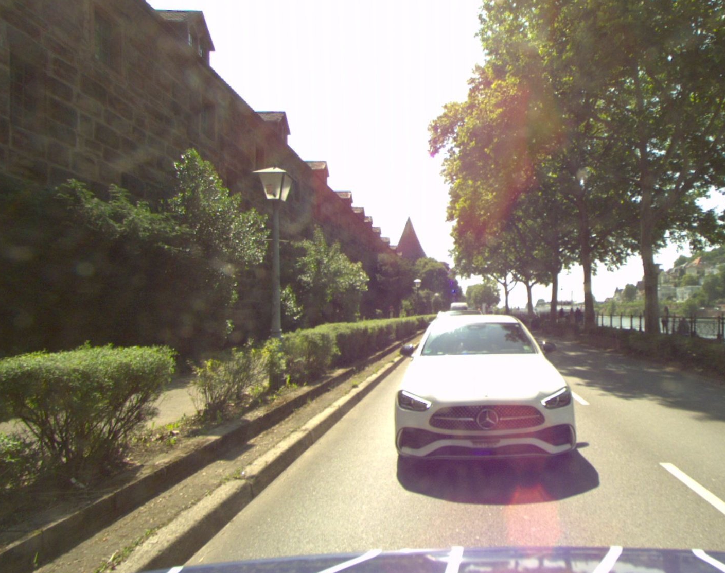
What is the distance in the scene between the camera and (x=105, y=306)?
31.5 feet

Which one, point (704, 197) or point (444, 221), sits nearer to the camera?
point (704, 197)

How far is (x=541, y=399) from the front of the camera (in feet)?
13.7

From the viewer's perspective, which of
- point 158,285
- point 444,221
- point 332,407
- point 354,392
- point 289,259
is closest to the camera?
point 332,407

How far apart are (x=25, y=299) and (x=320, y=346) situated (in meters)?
4.67

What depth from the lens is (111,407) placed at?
12.1 ft

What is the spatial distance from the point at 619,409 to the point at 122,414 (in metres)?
6.72

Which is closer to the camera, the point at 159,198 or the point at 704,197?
the point at 159,198

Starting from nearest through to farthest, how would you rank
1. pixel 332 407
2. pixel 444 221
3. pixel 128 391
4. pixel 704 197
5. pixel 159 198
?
pixel 128 391 < pixel 332 407 < pixel 159 198 < pixel 704 197 < pixel 444 221

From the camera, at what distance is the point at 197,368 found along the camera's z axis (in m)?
12.0

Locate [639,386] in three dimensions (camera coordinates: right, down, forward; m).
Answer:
(6.03, 2.16, 9.10)

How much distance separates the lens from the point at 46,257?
8981 mm

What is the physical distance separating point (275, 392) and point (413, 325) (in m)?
16.0

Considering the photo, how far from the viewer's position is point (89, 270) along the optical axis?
33.8 feet

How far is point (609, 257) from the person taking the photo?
134 ft

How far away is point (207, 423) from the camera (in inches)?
225

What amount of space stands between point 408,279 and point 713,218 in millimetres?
25752

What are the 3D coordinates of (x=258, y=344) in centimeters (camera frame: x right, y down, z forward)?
(-382, 232, 1953)

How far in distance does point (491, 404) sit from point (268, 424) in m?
2.79

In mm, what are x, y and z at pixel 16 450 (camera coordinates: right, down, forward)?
(-2344, 1165, 3804)

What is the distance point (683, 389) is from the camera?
8.61 metres

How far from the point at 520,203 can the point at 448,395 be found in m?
37.0

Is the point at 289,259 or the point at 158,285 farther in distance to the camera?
the point at 289,259
